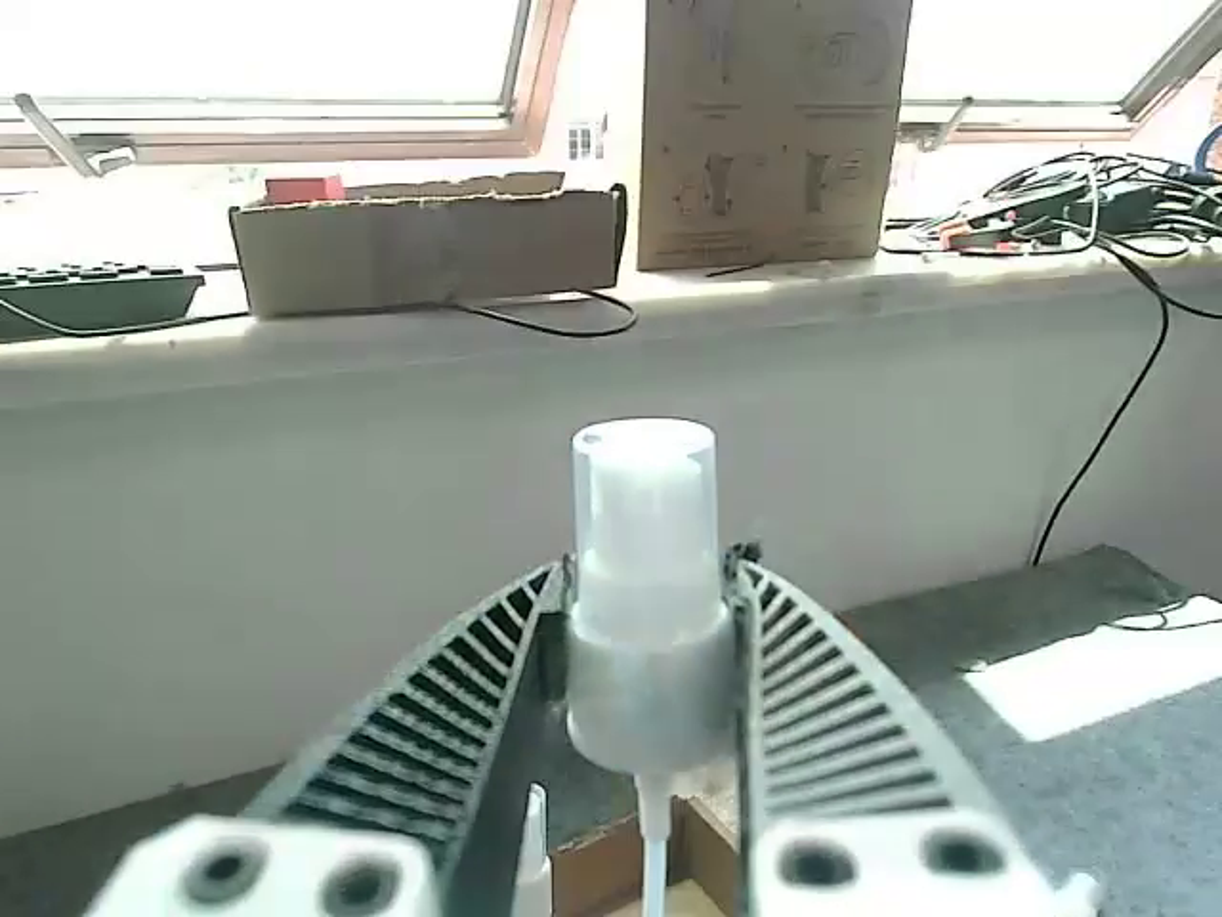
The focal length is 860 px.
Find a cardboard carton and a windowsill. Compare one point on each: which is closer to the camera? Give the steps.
Cardboard carton: pixel (430, 237), depth ≈ 40.8 cm
Windowsill: pixel (802, 285), depth ≈ 51.7 cm
Depths: 40.8 < 51.7
Closer: cardboard carton
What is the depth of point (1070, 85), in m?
1.131
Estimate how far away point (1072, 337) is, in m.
0.663
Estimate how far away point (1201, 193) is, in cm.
69.2
